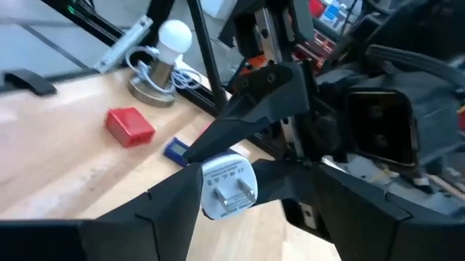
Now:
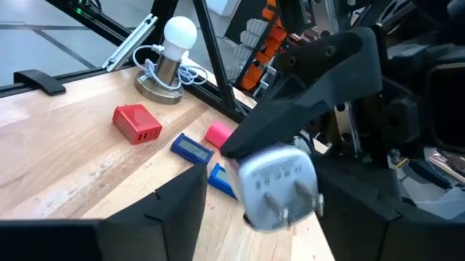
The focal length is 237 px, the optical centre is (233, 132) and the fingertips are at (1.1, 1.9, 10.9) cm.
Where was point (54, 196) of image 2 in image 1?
[44, 200]
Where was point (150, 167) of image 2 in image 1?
[142, 170]
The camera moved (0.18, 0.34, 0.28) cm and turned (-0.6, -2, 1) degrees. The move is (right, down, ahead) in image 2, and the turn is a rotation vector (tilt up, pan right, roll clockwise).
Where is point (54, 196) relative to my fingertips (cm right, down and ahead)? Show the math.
Same point in image 1: (44, 200)
Lens distortion: small
With the camera's turn undone = (44, 200) rotated by (0.6, 2, -1) degrees = (59, 199)
Shift in x = 59 − 54 = 5 px, too small to triangulate
Depth by eye ≈ 22.9 cm
Right of the camera ≈ -17.6 cm
Down from the camera ≈ 6.3 cm
Offset = (right, down, depth) − fingertips = (-17.6, 6.3, 22.9) − (1.1, 1.9, 10.9) = (-18.7, 4.4, 12.0) cm
Between the fingers? no
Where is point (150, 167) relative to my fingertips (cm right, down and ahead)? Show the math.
Same point in image 1: (142, 170)
Lens distortion: small
With the camera's turn undone = (142, 170) rotated by (0.6, 2, -1) degrees = (152, 168)
Shift in x = 152 − 150 = 2 px, too small to triangulate
Depth by eye ≈ 31.5 cm
Right of the camera = (x − centre x) × depth ÷ focal length = (150 − 233) × 31.5 ÷ 237 = -11.0 cm
Down from the camera = (y − centre y) × depth ÷ focal length = (167 − 132) × 31.5 ÷ 237 = 4.7 cm
Offset = (right, down, depth) − fingertips = (-11.0, 4.7, 31.5) − (1.1, 1.9, 10.9) = (-12.1, 2.8, 20.6) cm
Between the fingers? no
